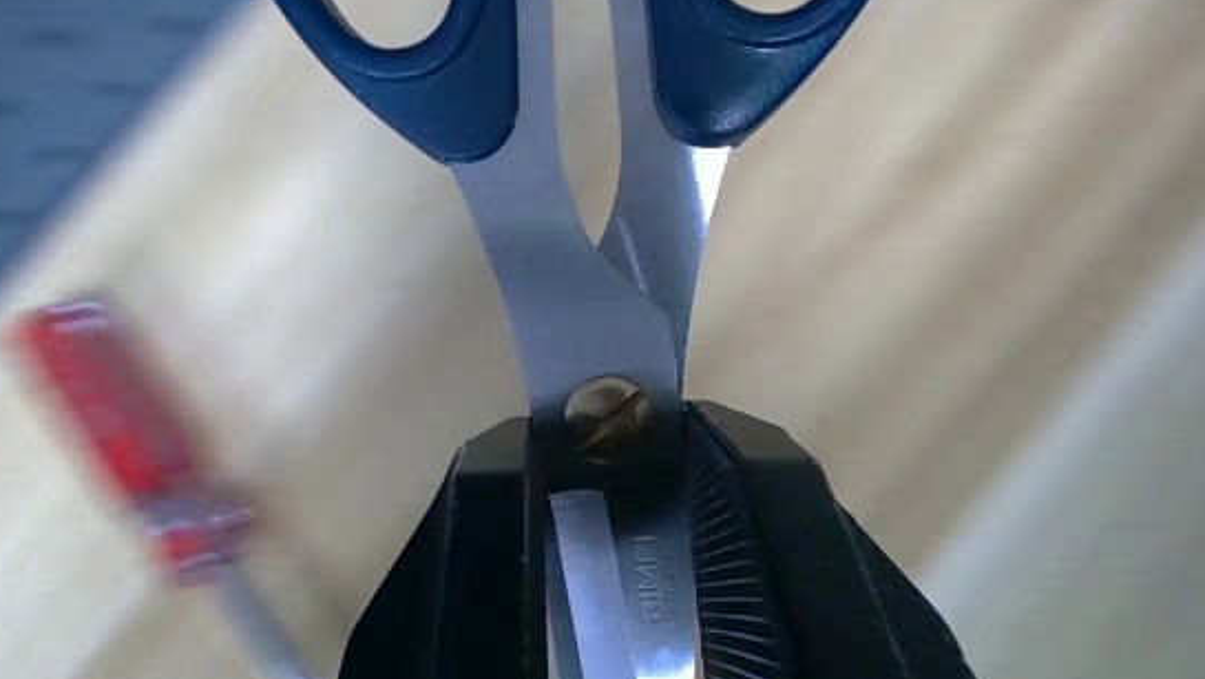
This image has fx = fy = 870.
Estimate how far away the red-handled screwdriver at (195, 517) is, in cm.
22.4
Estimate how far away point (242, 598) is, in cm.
20.5
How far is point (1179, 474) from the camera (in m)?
0.165
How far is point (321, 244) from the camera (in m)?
0.229
